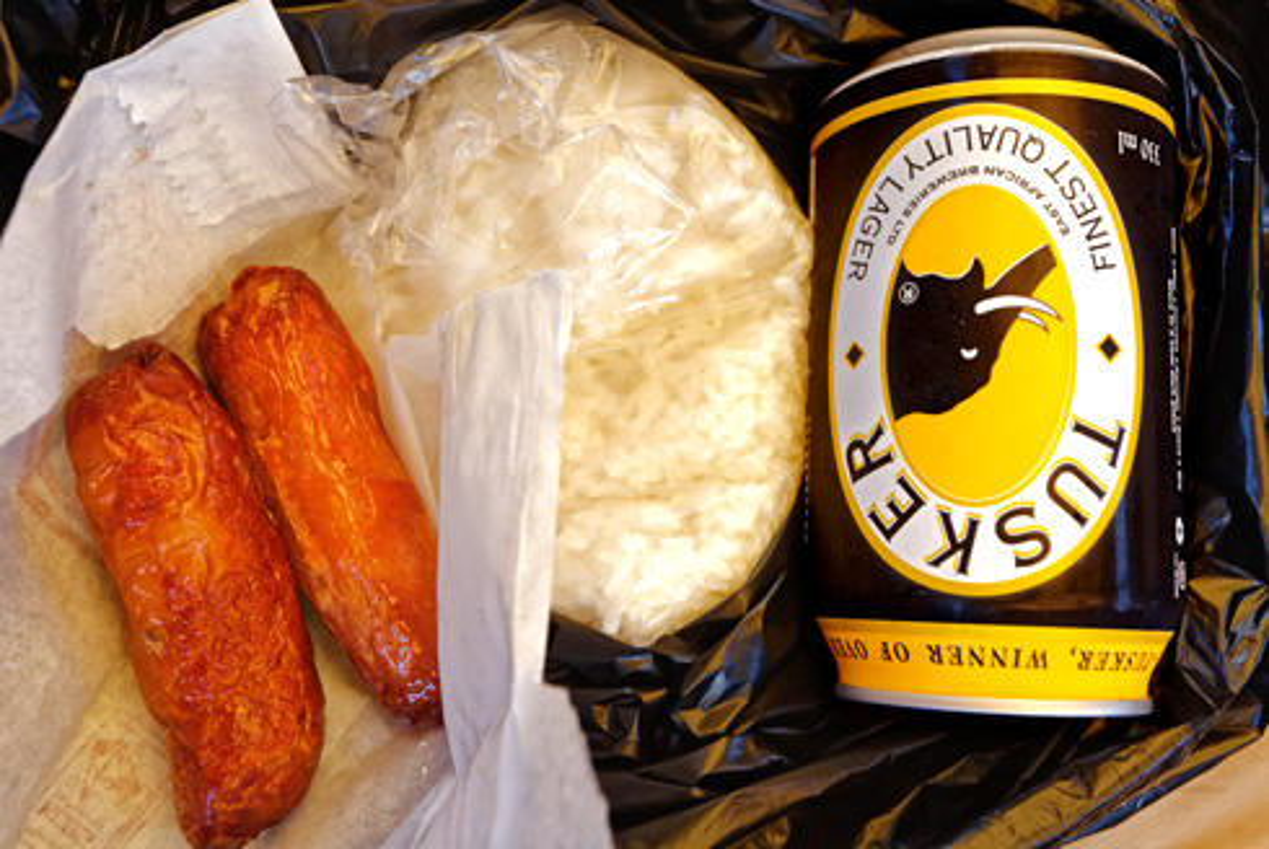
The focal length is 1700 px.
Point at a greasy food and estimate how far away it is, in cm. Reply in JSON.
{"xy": [330, 480], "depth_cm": 31.0}
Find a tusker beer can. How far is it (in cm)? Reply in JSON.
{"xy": [995, 376], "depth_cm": 29.4}
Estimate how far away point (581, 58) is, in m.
0.330
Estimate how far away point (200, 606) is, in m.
0.297
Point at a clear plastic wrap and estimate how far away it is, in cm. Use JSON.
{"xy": [633, 278], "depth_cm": 32.6}
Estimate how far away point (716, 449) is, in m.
0.327
